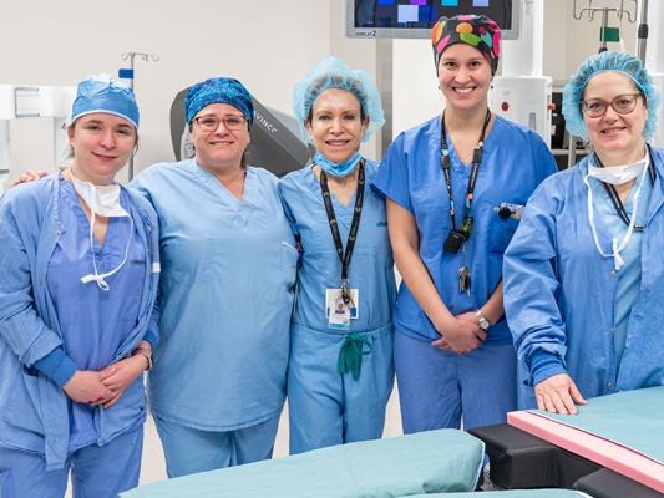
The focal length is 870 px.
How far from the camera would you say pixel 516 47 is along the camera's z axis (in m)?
2.89

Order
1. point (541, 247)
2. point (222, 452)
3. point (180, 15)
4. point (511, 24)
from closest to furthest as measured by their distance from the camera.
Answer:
point (541, 247) < point (222, 452) < point (511, 24) < point (180, 15)

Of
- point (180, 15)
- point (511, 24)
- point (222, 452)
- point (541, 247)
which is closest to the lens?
point (541, 247)

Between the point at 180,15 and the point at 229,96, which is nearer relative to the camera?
the point at 229,96

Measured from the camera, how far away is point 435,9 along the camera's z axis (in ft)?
8.56

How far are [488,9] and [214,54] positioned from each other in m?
2.90

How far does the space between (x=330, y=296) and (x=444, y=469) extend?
0.90m

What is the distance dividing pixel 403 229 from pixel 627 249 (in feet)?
1.94

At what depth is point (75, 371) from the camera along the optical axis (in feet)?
6.08

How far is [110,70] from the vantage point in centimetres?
500

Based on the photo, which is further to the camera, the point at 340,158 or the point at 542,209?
the point at 340,158

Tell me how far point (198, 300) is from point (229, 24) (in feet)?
11.8

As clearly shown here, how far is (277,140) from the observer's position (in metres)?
3.95

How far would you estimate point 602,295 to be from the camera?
1.81 m

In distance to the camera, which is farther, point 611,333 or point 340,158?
point 340,158

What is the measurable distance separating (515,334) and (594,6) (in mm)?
5506

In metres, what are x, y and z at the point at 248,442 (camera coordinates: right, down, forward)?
(-0.21, 0.48, 2.17)

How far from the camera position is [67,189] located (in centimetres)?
190

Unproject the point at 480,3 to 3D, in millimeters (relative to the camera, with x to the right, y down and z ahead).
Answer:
(455, -755, 2667)

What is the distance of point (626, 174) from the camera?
1860 millimetres

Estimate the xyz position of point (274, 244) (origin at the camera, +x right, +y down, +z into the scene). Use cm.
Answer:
(-14, -1, 212)

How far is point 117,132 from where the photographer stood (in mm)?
1945

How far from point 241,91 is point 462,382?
0.92 metres
